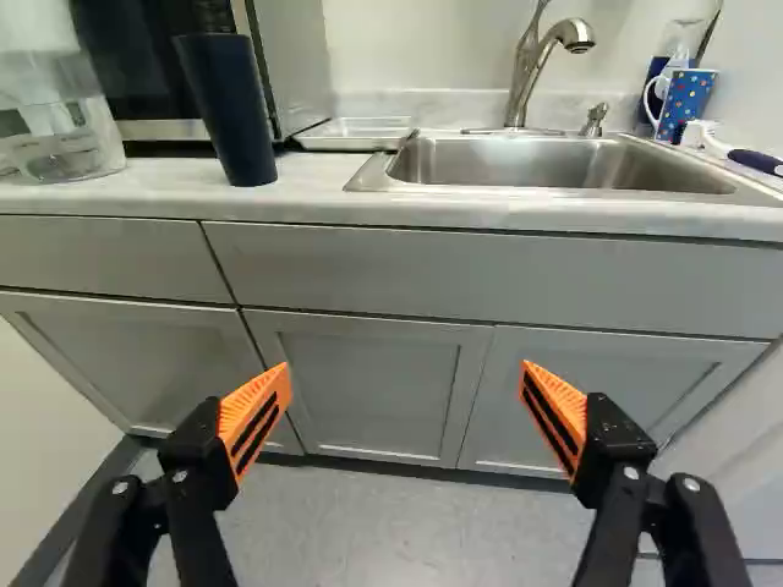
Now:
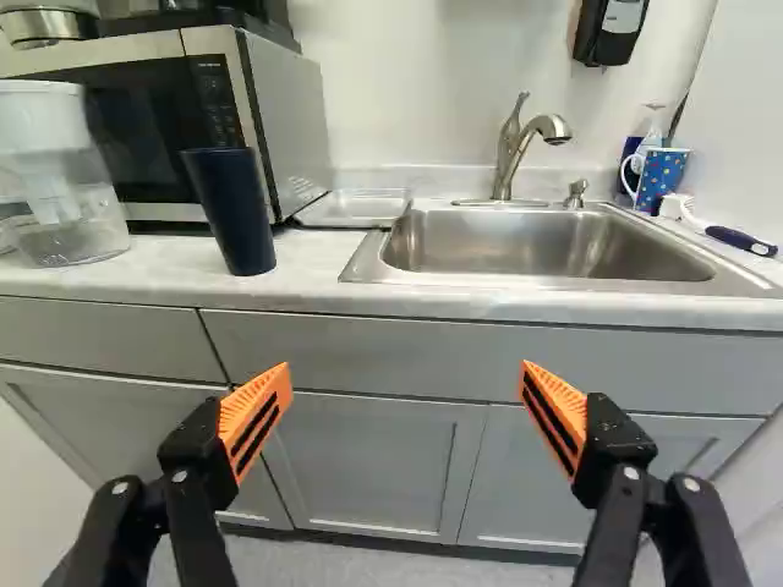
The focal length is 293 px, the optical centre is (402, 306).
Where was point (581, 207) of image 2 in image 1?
[600, 135]
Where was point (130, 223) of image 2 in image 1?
[126, 143]
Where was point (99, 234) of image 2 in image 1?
[95, 150]
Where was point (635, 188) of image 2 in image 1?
[658, 115]
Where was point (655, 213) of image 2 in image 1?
[676, 141]
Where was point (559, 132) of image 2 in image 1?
[582, 36]
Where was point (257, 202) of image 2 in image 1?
[255, 104]
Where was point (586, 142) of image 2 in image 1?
[608, 65]
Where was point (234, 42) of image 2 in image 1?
out of view
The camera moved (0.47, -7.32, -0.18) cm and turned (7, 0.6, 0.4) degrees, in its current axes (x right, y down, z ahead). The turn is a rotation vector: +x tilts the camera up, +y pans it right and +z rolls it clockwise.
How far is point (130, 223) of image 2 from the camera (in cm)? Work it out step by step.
Same point in image 1: (126, 143)
Lens distortion: too large to triangulate
Depth ≈ 60.4 cm
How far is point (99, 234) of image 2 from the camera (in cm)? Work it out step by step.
Same point in image 1: (95, 150)
Lens distortion: too large to triangulate
Depth ≈ 47.9 cm
